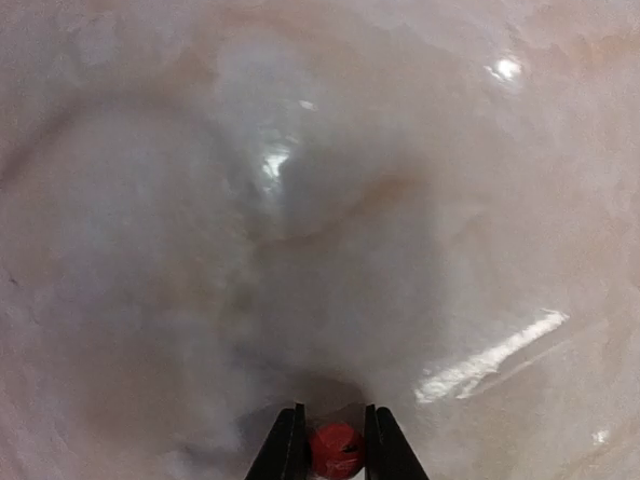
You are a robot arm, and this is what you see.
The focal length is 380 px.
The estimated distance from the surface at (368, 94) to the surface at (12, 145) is 0.106 m.
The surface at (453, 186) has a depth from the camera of 0.091 m.
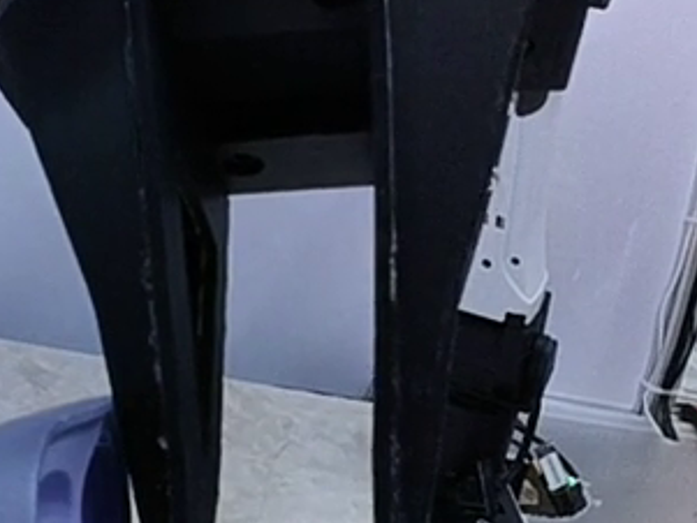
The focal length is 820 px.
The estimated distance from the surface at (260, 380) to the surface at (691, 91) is 0.520 m.
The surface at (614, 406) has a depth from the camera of 0.824 m.
